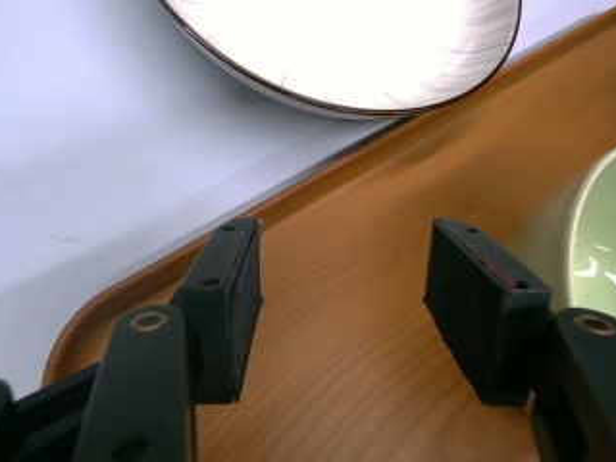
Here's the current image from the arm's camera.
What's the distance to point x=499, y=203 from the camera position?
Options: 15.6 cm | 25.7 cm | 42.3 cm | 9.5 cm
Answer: 25.7 cm
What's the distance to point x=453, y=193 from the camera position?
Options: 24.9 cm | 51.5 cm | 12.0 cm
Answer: 24.9 cm
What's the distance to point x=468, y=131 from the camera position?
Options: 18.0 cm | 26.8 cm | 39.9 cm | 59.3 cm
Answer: 26.8 cm
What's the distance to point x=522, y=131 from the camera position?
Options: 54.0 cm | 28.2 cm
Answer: 28.2 cm
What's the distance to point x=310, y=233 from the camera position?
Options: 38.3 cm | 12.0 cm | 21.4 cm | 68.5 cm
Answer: 21.4 cm
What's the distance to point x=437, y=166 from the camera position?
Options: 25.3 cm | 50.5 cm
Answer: 25.3 cm
